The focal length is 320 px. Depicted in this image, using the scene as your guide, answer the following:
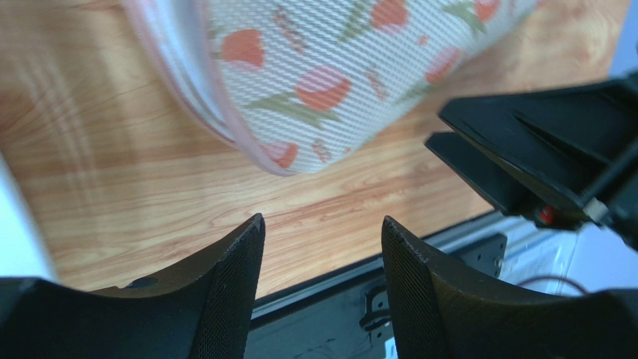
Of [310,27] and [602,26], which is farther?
[602,26]

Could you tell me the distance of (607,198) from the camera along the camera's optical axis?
152mm

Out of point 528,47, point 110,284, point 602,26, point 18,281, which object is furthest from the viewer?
point 602,26

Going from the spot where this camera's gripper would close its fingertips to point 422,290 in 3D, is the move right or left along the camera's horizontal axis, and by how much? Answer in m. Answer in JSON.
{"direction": "right", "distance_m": 0.027}

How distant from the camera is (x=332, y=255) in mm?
272

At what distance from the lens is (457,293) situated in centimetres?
6.7

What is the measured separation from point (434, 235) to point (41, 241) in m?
0.310

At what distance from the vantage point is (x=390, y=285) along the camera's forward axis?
0.126 meters

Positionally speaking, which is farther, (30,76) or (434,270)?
(30,76)

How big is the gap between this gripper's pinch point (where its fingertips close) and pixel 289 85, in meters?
0.067

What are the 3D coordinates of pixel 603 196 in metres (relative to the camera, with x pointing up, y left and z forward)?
(-0.006, -0.134, 0.153)

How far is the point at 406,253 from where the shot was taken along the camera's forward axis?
0.338ft

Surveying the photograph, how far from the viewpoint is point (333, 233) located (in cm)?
26.5

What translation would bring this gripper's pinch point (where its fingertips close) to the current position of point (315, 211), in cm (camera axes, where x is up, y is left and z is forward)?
(-0.3, 0.5, 10.0)

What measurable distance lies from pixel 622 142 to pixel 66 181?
0.905 feet

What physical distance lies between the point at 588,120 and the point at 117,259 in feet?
0.874

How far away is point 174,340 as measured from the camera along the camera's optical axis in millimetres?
61

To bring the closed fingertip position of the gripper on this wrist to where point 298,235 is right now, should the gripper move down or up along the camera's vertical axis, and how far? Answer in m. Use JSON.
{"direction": "down", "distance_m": 0.022}

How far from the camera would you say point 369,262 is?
0.985 feet

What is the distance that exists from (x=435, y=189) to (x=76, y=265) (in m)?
0.280

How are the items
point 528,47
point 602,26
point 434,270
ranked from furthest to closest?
point 602,26
point 528,47
point 434,270

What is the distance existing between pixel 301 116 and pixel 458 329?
0.123 meters

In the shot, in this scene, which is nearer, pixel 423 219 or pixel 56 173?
pixel 56 173

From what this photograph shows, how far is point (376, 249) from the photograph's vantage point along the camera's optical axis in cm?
29.6

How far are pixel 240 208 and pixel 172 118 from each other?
72mm

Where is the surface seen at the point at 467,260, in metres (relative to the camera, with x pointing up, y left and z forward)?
(-0.085, -0.159, 0.356)

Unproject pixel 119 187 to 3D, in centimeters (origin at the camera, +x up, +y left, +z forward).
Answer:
(-0.3, 11.3, 17.8)
